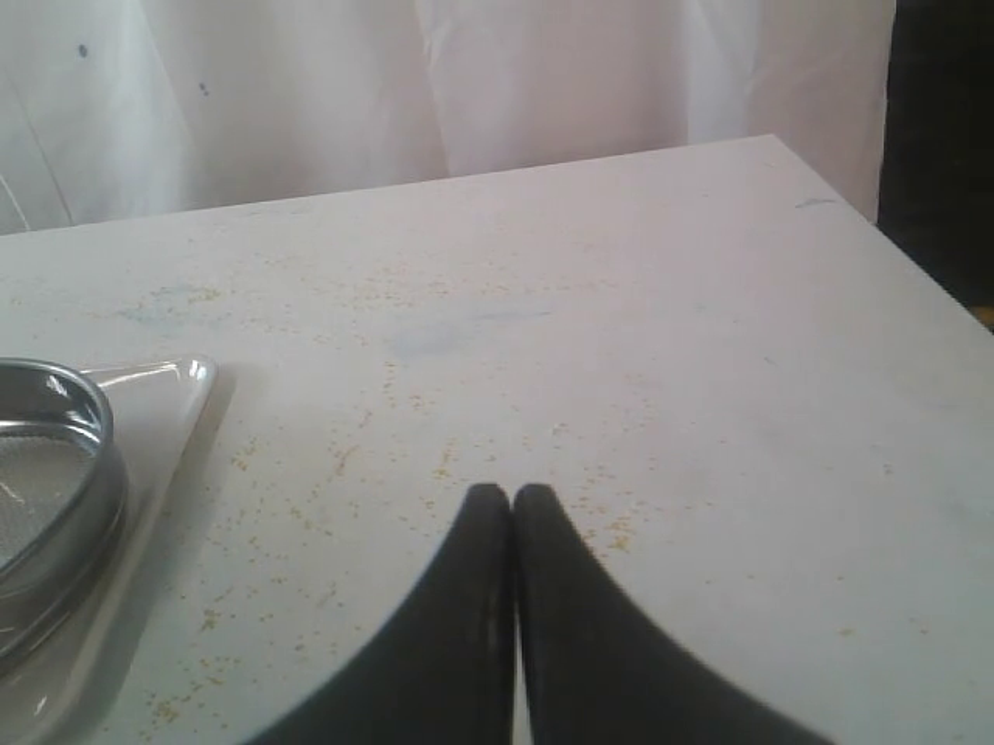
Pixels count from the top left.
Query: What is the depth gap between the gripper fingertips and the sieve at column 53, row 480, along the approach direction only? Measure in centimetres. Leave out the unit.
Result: 24.4
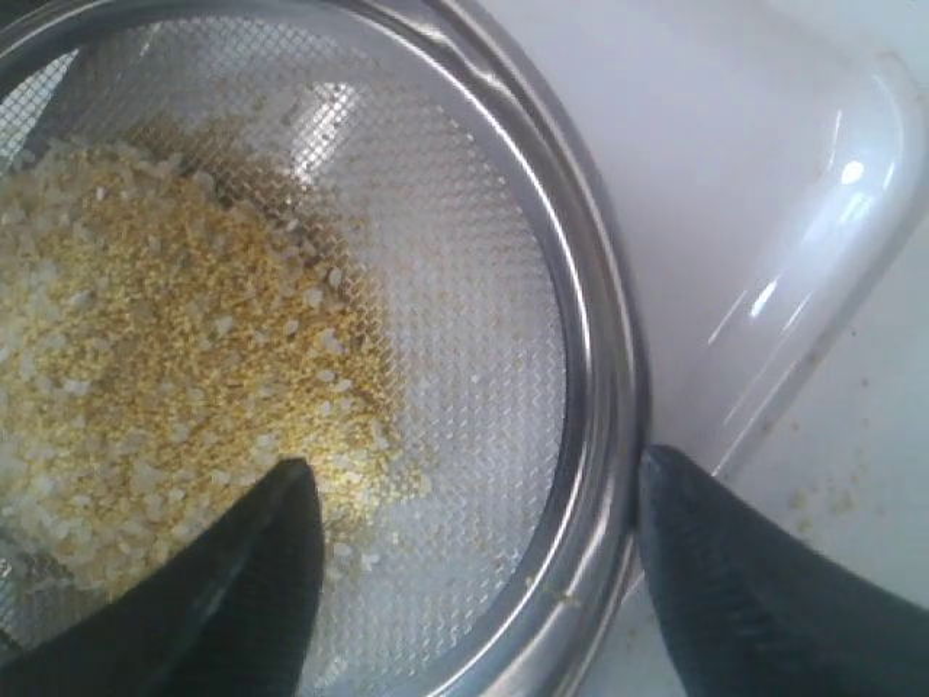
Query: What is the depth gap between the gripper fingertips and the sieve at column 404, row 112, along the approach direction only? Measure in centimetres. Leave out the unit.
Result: 8.0
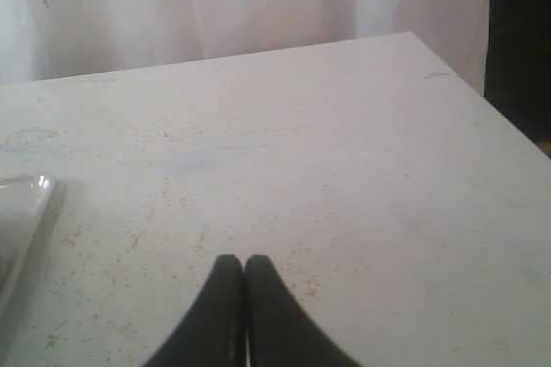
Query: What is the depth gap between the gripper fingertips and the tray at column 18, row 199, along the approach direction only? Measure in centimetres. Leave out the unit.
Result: 31.3
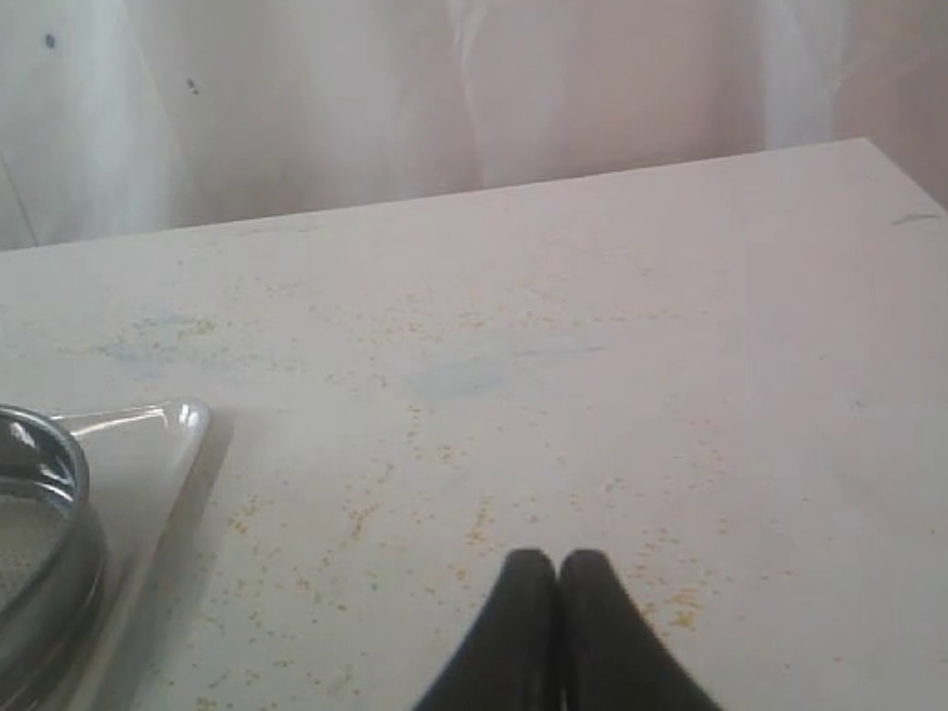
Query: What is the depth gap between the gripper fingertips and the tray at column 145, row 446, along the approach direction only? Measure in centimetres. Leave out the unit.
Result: 31.3
